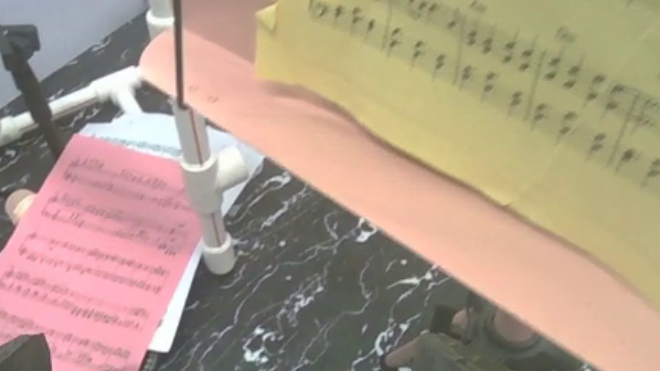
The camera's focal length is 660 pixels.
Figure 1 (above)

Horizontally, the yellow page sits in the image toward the right.
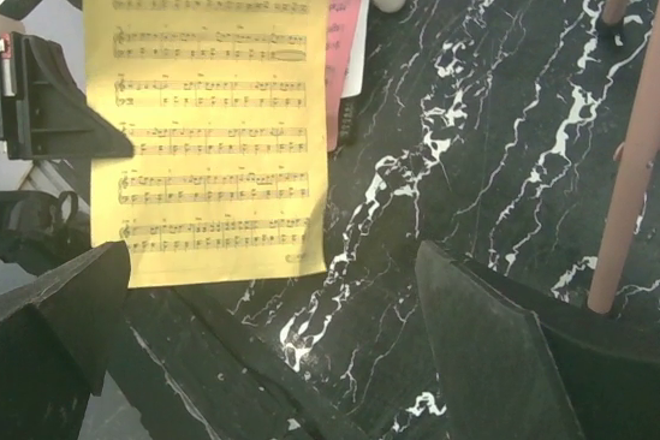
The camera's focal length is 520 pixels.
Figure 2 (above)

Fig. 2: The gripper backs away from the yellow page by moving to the right.
